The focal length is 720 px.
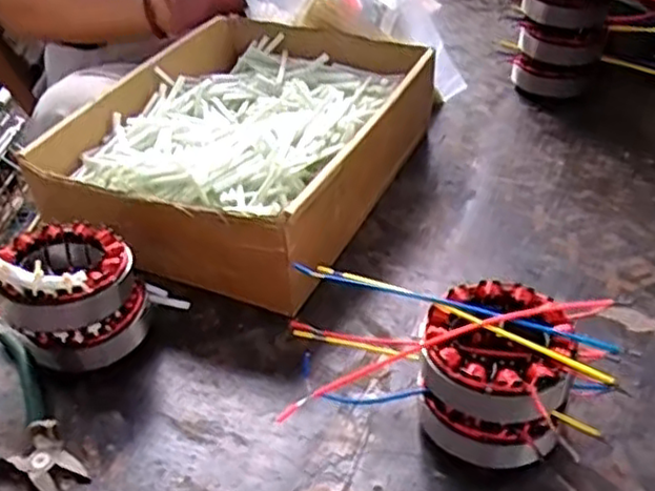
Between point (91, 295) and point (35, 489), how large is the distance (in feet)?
0.387

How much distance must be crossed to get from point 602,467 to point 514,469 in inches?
2.03

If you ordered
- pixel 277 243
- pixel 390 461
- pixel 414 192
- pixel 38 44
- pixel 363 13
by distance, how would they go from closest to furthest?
pixel 390 461 < pixel 277 243 < pixel 414 192 < pixel 363 13 < pixel 38 44

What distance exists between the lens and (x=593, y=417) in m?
0.451

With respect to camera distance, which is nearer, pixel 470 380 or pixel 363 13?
pixel 470 380

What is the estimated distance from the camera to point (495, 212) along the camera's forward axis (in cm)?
62.5

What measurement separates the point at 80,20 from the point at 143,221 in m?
0.652

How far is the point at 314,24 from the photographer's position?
0.745m

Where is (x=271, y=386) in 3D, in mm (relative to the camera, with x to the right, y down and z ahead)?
(-37, 94, 479)

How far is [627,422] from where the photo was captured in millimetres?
446

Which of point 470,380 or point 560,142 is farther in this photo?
point 560,142

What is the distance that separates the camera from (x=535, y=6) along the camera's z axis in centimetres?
74.8

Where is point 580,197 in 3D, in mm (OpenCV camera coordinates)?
(223, -43, 638)

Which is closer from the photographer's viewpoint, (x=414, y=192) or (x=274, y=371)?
(x=274, y=371)

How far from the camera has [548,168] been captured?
0.676 metres

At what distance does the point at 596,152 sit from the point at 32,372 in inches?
20.94

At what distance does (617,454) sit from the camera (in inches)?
16.94

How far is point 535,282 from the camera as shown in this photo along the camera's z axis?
21.86 inches

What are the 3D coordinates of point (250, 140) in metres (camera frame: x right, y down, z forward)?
(-0.061, -0.084, 0.574)

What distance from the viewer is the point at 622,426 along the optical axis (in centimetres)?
44.4

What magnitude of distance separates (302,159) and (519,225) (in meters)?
0.198

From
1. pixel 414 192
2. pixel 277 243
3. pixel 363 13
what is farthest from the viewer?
pixel 363 13

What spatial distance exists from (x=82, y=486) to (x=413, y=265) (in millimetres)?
290
